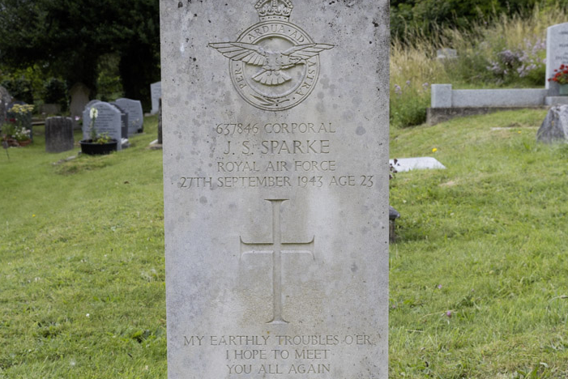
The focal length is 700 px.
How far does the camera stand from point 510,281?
17.5 ft

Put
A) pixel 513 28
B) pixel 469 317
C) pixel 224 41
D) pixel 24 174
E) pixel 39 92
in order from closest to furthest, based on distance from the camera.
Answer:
1. pixel 224 41
2. pixel 469 317
3. pixel 24 174
4. pixel 513 28
5. pixel 39 92

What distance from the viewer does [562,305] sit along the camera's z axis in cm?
466

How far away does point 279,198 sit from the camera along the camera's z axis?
3.19m

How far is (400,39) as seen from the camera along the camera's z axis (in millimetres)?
23938

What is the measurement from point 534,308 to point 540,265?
963 millimetres

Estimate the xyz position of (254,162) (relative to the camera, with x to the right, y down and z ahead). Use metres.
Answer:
(-0.14, -0.12, 3.16)

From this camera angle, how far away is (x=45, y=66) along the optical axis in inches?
1152

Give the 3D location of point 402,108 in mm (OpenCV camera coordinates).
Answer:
(2606, -1773, 15461)

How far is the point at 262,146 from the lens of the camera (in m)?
3.15

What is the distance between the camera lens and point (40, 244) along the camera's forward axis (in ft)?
25.3

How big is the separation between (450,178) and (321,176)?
6234 mm

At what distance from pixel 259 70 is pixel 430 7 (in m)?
22.3

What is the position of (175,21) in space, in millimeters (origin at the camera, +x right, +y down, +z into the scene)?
(-483, -747, 3117)

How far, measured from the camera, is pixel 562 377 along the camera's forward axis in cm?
366

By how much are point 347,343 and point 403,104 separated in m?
12.9

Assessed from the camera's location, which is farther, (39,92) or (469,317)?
(39,92)

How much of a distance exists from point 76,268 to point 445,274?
11.0 ft

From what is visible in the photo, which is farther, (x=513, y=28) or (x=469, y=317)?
(x=513, y=28)

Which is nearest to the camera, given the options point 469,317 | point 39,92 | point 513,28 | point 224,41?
point 224,41

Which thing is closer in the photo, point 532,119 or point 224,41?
point 224,41

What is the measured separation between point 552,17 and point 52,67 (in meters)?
18.5

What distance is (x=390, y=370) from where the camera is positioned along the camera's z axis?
398 centimetres
